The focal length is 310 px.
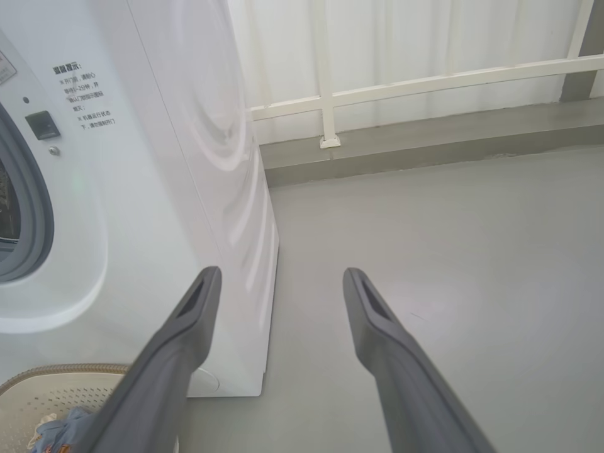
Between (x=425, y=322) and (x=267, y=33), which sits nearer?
(x=425, y=322)

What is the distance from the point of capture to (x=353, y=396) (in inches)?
19.30

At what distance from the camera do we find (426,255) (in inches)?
29.30

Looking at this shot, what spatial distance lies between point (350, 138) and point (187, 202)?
1.027m

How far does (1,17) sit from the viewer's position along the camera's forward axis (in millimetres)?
190

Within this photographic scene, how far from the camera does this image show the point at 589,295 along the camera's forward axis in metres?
0.594

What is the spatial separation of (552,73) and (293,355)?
1.179 m

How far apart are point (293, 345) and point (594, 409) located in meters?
0.458

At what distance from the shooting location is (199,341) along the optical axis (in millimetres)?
78

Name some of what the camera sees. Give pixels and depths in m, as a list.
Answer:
- white railing [439,82]: 1.078 m

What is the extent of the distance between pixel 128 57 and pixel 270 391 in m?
0.504

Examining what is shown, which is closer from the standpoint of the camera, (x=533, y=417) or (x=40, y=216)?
(x=40, y=216)

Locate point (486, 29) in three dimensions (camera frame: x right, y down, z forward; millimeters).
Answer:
(558, -598, 1017)

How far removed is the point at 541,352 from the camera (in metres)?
0.516

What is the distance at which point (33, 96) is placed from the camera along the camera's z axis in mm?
238

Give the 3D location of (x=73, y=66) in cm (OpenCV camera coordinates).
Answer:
(-16.2, -11.5, 21.0)

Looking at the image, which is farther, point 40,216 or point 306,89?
point 306,89

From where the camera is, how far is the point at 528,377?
48.4cm
